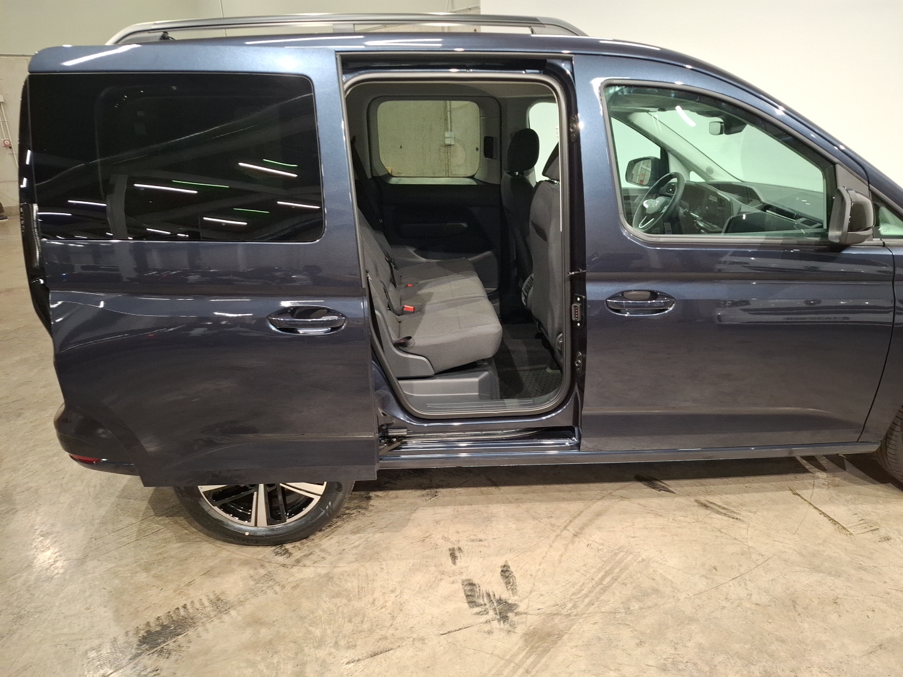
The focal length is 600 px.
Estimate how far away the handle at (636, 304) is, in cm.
204.7
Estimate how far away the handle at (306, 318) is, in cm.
190.1
